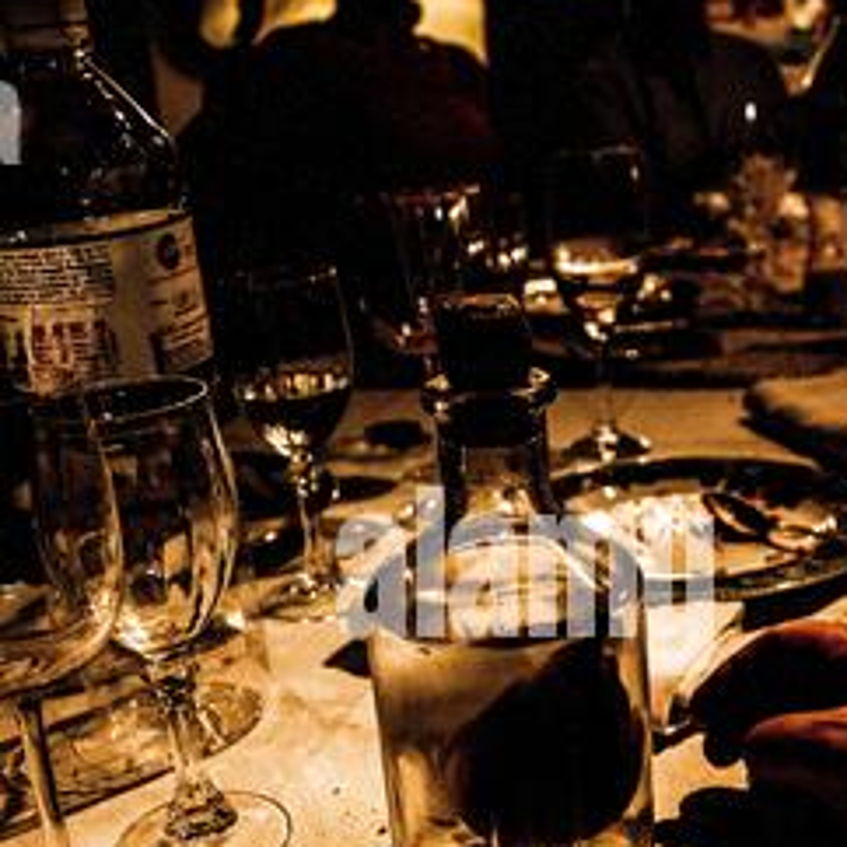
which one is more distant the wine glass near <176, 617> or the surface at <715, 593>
The surface at <715, 593>.

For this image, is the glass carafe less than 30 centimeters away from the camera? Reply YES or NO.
NO.

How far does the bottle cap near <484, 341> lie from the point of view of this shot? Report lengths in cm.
Roughly 67.9 centimeters.

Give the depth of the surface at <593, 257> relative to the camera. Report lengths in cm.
Roughly 115.3 centimeters.

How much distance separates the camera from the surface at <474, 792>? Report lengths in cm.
Roughly 66.6 centimeters.

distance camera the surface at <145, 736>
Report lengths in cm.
Roughly 86.9 centimeters.

